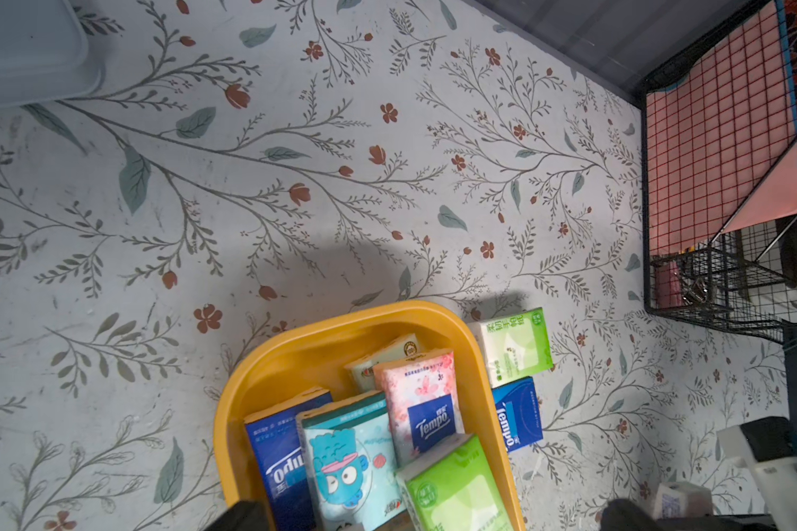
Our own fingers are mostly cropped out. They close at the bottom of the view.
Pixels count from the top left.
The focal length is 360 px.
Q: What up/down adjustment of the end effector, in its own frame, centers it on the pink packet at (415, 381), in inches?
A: 1.8 in down.
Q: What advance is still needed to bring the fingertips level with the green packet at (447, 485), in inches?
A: About 3.0 in.
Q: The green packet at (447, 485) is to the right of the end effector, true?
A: Yes.
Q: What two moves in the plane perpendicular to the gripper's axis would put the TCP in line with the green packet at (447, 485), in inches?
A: 0.4 in to the right, 3.2 in down.
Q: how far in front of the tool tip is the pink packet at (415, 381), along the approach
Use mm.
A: About 119 mm.
